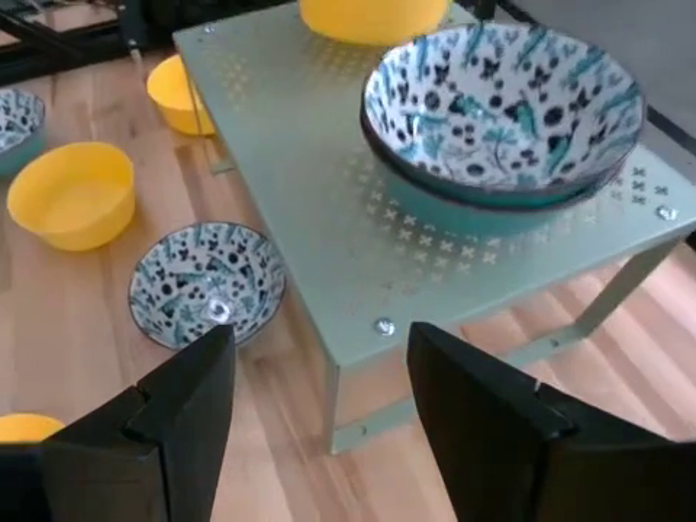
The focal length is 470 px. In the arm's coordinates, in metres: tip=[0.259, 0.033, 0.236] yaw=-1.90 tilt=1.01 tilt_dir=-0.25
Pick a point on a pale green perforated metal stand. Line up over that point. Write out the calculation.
Pale green perforated metal stand: at (382, 267)
Where the gripper would land: (344, 517)
Error right in the picture: about 0.029 m
Error up in the picture: about 0.094 m
Picture right, in the arm's axes = (cos(yaw), sin(yaw)) = (cos(-1.90), sin(-1.90)) = (-0.323, -0.946)
Picture up, in the arm's axes = (-sin(yaw), cos(yaw)) = (0.946, -0.323)
Move = error right * picture right + error up * picture up = 0.029 * (-0.323, -0.946) + 0.094 * (0.946, -0.323) = (0.080, -0.058) m
Target = tip + move = (0.259, 0.033) + (0.080, -0.058) = (0.339, -0.025) m
Length of the move = sqrt(0.080^2 + (-0.058)^2) = 0.099 m
Lined up before moving (within 0.02 m)? 0.099 >= 0.02, so no
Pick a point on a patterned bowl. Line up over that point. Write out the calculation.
Patterned bowl: at (503, 106)
Where the gripper would land: (344, 517)
Error right in the picture: about 0.103 m
Error up in the picture: about 0.174 m
Picture right, in the arm's axes = (cos(yaw), sin(yaw)) = (cos(-1.90), sin(-1.90)) = (-0.323, -0.946)
Picture up, in the arm's axes = (-sin(yaw), cos(yaw)) = (0.946, -0.323)
Move = error right * picture right + error up * picture up = 0.103 * (-0.323, -0.946) + 0.174 * (0.946, -0.323) = (0.131, -0.154) m
Target = tip + move = (0.259, 0.033) + (0.131, -0.154) = (0.390, -0.121) m
Length of the move = sqrt(0.131^2 + (-0.154)^2) = 0.202 m
Lined up before moving (within 0.02 m)? 0.202 >= 0.02, so no
